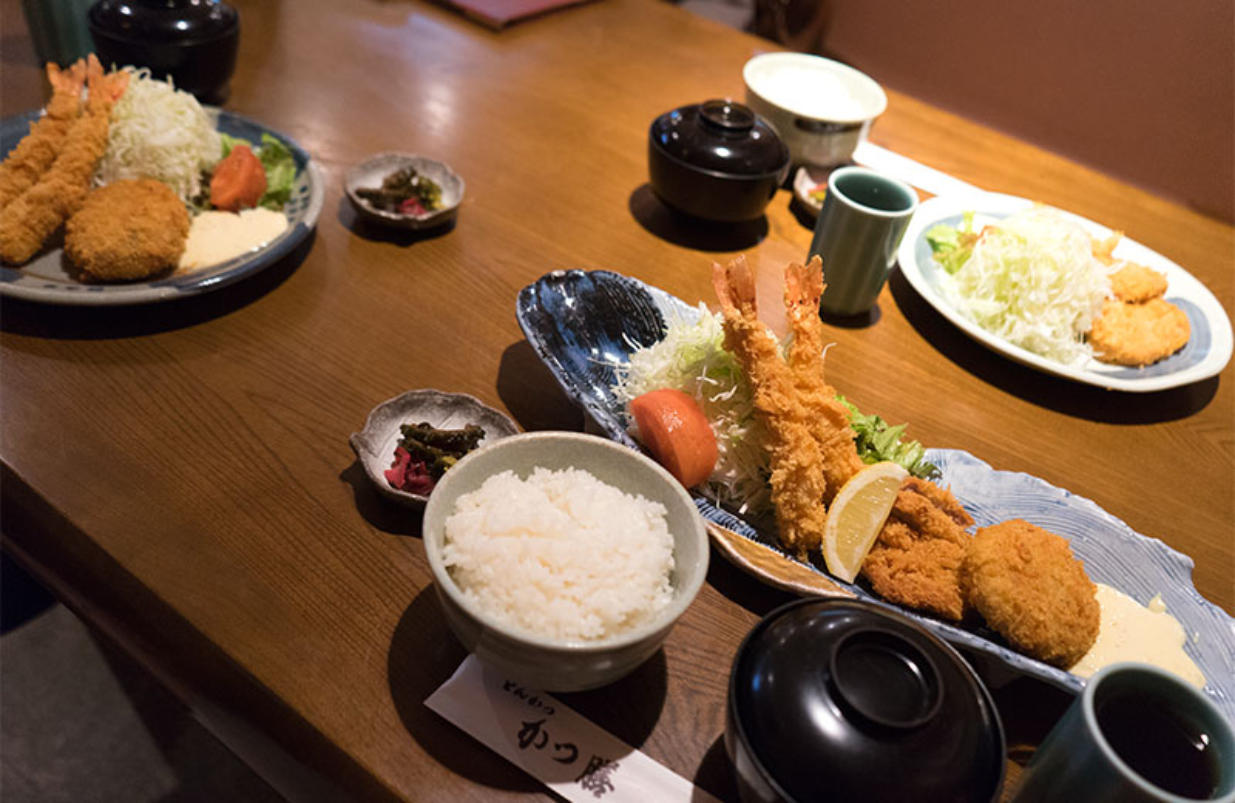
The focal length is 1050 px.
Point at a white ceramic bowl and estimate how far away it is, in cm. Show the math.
Location: (553, 652)
Opposite edges: (541, 689), (593, 436)
Apparent size = √((593 − 541)² + (689 − 436)²) = 258 px
Physical size ≈ 10.2 cm
Depth = focal length × physical size ÷ apparent size = 1050 × 10.2 ÷ 258 = 41.5 cm
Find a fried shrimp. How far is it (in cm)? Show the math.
Location: (774, 411)
Opposite edges: (730, 263), (817, 547)
Apparent size = √((817 − 730)² + (547 − 263)²) = 297 px
Physical size ≈ 13.9 cm
Depth = focal length × physical size ÷ apparent size = 1050 × 13.9 ÷ 297 = 49.1 cm
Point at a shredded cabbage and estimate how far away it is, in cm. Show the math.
Location: (715, 397)
Opposite edges: (666, 331), (771, 508)
Apparent size = √((771 − 666)² + (508 − 331)²) = 206 px
Physical size ≈ 10.4 cm
Depth = focal length × physical size ÷ apparent size = 1050 × 10.4 ÷ 206 = 53.0 cm
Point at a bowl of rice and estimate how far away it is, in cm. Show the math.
Location: (562, 556)
Opposite edges: (423, 531), (701, 584)
Apparent size = √((701 − 423)² + (584 − 531)²) = 283 px
Physical size ≈ 11.2 cm
Depth = focal length × physical size ÷ apparent size = 1050 × 11.2 ÷ 283 = 41.6 cm
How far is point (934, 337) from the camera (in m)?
0.683
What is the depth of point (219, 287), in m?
0.587
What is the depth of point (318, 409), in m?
0.549
